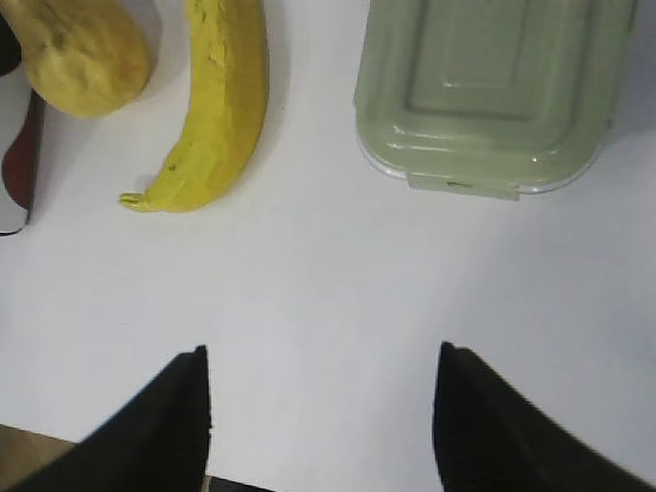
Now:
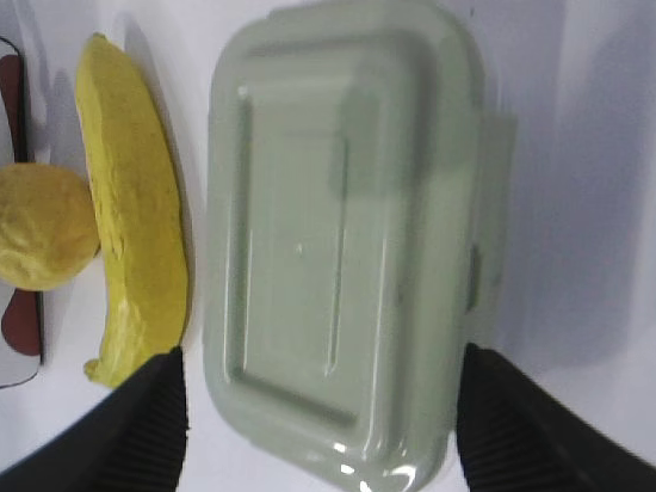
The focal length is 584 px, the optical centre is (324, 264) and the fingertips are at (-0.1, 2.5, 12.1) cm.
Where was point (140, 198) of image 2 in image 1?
[240, 16]
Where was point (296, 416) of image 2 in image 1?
[470, 128]
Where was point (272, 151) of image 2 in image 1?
out of view
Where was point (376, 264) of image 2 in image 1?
out of view
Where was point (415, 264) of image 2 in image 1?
out of view
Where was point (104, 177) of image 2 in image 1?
out of view
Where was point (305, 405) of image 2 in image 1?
[481, 117]
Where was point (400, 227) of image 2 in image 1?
out of view
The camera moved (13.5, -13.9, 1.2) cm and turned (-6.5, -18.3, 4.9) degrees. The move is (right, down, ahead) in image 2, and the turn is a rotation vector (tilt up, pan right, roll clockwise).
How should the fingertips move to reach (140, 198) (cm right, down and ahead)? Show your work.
Same point in image 1: (240, 16)
Lens distortion: small
Corrected for the turn = (240, 16) rotated by (6.5, 18.3, -4.9) degrees = (403, -66)
Parallax in y = -66 - 198 = -264 px
Pixels from centre = -66 - 264 = -330 px
Depth = (focal length * move down - pixels from centre * move ahead) / parallax = (584 * (-13.9) - (-330) * 1.2) / (-264) = (-8117.6 - (-396)) / (-264) = -7721.6 / (-264) = 29.2 cm
Right of the camera = (x - centre x) * depth / focal length = (140 - 324) * 29.2 / 584 = -9.2 cm
Down from the camera = (y - centre y) * depth / focal length = (198 - 264) * 29.2 / 584 = -3.3 cm
From the fingertips = (right, down, depth) - fingertips = (-9.2, -3.3, 29.2) - (-0.1, 2.5, 12.1) = (-9.1, -5.8, 17.1) cm
Would closing now pinch that exact spot? no
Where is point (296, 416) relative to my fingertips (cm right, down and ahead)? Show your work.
Same point in image 1: (470, 128)
Lens distortion: small
Corrected for the turn = (470, 128) rotated by (6.5, 18.3, -4.9) degrees = (686, 6)
Parallax in y = 6 - 416 = -410 px
Pixels from centre = 6 - 264 = -258 px
Depth = (focal length * move down - pixels from centre * move ahead) / parallax = (584 * (-13.9) - (-258) * 1.2) / (-410) = (-8117.6 - (-309.6)) / (-410) = -7808 / (-410) = 19.0 cm
Right of the camera = (x - centre x) * depth / focal length = (296 - 324) * 19.0 / 584 = -0.9 cm
Down from the camera = (y - centre y) * depth / focal length = (416 - 264) * 19.0 / 584 = 4.9 cm
From the fingertips = (right, down, depth) - fingertips = (-0.9, 4.9, 19.0) - (-0.1, 2.5, 12.1) = (-0.8, 2.4, 6.9) cm
Would closing now pinch that exact spot? no
